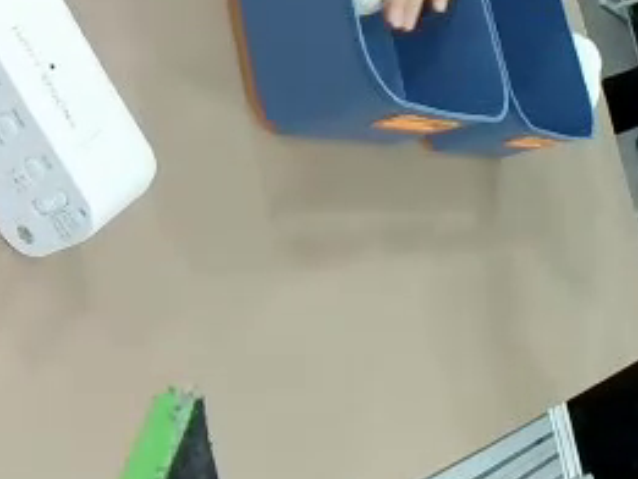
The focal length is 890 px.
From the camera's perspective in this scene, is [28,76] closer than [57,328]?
Yes

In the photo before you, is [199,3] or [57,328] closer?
[57,328]

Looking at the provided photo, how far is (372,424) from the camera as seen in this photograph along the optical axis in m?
0.58

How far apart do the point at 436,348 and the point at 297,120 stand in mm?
218

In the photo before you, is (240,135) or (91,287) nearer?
(91,287)

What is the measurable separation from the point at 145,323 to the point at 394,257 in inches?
9.81

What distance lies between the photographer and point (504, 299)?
0.78 m

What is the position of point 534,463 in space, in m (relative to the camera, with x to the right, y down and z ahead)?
(0.260, 0.281, 1.059)

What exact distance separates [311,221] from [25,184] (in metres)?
0.25

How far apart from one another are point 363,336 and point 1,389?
0.28m

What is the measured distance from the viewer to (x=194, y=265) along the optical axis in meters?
0.49

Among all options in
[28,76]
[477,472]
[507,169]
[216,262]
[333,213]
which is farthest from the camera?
[477,472]

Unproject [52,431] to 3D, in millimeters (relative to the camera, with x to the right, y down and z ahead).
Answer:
(-123, 88, 389)

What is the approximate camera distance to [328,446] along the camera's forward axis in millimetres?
540

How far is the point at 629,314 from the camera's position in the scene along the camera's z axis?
1036mm

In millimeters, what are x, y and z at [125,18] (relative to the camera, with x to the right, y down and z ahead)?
(-112, -122, 485)

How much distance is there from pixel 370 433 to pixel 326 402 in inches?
1.87

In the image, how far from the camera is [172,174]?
0.49 metres

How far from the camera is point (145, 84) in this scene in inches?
19.23

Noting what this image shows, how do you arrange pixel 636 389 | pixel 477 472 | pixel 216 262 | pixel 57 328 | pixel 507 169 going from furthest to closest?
1. pixel 636 389
2. pixel 477 472
3. pixel 507 169
4. pixel 216 262
5. pixel 57 328

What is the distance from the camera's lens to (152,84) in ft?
1.62

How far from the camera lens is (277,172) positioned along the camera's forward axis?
0.56 metres

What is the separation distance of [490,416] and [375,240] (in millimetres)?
186
